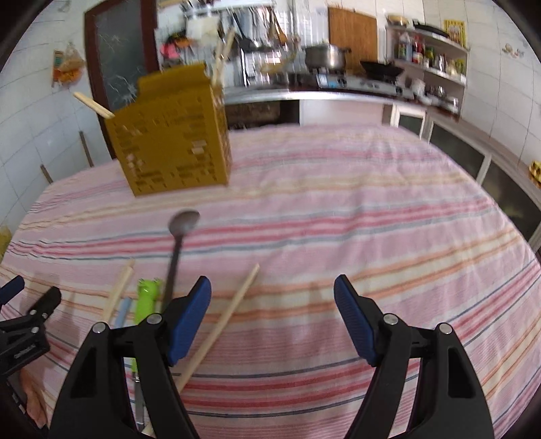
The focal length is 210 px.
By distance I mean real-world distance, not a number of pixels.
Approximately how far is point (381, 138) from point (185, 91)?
0.359 m

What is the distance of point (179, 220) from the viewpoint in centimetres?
20.9

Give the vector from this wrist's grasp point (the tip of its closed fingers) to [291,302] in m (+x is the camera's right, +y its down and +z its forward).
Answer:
(0.014, 0.022, 0.013)

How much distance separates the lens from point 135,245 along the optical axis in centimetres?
18.8

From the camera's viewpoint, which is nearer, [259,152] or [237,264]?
[237,264]

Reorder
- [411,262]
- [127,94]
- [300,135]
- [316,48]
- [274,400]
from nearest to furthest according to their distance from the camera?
[274,400], [411,262], [300,135], [316,48], [127,94]

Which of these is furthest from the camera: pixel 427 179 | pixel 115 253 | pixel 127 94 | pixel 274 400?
pixel 127 94

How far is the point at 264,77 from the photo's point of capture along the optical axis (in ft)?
3.785

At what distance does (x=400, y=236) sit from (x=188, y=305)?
0.189m

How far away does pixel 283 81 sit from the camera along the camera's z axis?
1.150 m

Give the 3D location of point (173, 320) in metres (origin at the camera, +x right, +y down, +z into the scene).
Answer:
(-0.041, 0.041, 0.073)

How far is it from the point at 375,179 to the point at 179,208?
0.251m

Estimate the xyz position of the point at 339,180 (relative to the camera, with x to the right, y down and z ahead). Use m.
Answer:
(0.086, -0.052, 0.249)

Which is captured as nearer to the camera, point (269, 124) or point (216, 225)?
point (216, 225)

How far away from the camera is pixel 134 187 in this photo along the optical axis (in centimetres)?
25.4

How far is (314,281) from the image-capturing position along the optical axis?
15.4cm

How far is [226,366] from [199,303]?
0.179 ft

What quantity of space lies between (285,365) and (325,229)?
0.410 feet

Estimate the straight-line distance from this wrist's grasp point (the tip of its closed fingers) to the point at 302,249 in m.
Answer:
0.055

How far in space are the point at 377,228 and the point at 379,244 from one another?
21 millimetres

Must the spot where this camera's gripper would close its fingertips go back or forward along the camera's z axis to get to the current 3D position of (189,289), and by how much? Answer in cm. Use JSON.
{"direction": "forward", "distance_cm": 2.3}

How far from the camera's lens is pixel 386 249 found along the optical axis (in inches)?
6.56

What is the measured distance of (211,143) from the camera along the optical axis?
0.743 ft

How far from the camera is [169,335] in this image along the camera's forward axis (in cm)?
6.6

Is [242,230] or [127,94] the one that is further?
[127,94]

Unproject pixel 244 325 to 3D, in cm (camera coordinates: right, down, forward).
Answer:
(-1.9, 7.2, 13.0)

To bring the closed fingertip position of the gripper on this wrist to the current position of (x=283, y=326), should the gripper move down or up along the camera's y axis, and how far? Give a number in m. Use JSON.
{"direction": "down", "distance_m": 0.035}
